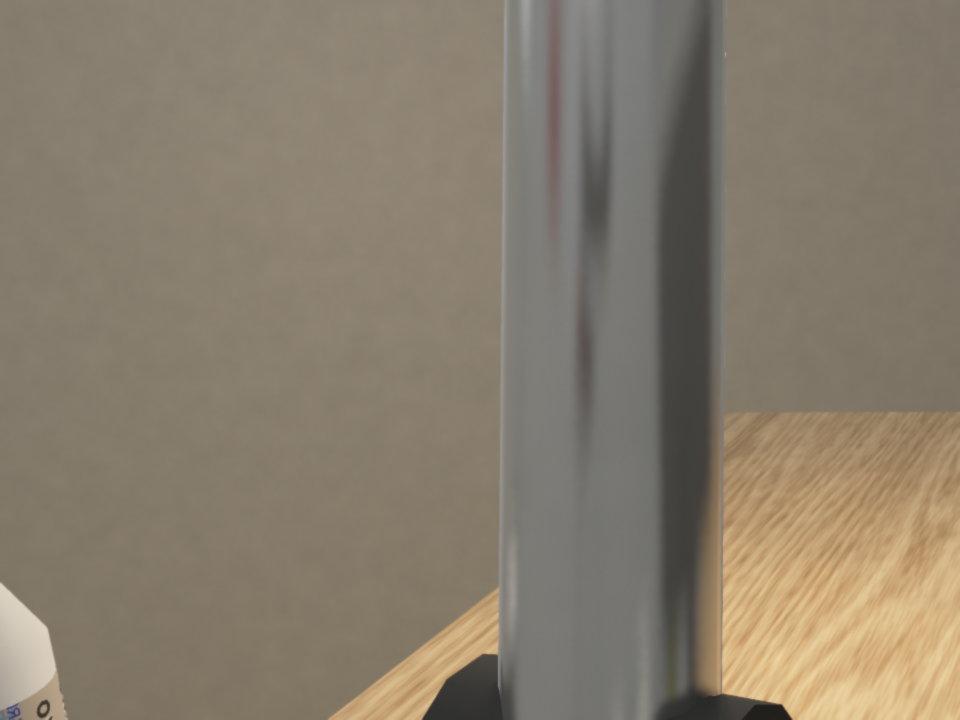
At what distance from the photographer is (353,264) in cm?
244.2

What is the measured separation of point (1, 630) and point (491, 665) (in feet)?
0.814

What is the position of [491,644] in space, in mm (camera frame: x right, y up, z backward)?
(9, -226, -917)

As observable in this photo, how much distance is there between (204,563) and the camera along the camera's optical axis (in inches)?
98.23

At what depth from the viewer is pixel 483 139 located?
2.441m

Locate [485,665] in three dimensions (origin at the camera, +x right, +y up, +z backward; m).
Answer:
(0.002, -0.102, -0.385)

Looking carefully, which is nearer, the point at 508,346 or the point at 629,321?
the point at 629,321

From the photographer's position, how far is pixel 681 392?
336 mm

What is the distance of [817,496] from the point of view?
3.792 feet

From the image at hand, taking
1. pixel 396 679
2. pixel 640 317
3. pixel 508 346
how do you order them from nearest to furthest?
pixel 640 317
pixel 508 346
pixel 396 679

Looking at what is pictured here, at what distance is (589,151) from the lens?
0.335 meters

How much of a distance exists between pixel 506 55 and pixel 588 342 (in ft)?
0.327

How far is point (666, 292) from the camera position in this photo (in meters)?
0.335

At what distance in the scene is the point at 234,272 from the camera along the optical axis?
7.902 feet

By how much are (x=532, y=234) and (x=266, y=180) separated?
212.1 centimetres

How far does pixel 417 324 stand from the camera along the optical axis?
2.482 metres

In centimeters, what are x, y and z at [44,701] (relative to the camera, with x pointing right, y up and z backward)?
(-19.6, -15.3, -51.9)

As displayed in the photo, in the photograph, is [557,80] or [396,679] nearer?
[557,80]

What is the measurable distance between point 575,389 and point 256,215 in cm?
214.2

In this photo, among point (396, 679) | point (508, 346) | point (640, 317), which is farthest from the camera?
point (396, 679)

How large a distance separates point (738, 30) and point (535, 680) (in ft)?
7.719

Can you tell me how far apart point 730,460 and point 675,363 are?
39.94 inches
